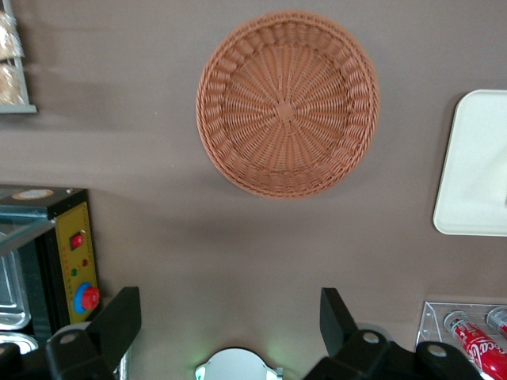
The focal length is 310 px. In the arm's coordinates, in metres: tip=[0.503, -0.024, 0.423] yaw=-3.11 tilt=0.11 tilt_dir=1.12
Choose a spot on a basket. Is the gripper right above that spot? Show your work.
Basket: pixel (287, 102)
Going straight down, the gripper lands at: (258, 165)
Gap right in the image ≈ 0.050 m
Gap up in the image ≈ 0.107 m
Image right, in the arm's axes = (cos(yaw), sin(yaw)) = (cos(-3.11), sin(-3.11)) = (-1.000, -0.032)
Image up, in the arm's axes = (-sin(yaw), cos(yaw)) = (0.032, -1.000)
Move = gap right · image right + gap up · image up = 0.050 · (-1.000, -0.032) + 0.107 · (0.032, -1.000) = (-0.047, -0.109) m
Goal = tip + move = (0.503, -0.024) + (-0.047, -0.109) = (0.456, -0.133) m
Distance to move = √((-0.047)² + (-0.109)²) = 0.119 m
Lined up (within 0.02 m)? 0.119 ≥ 0.02, so no
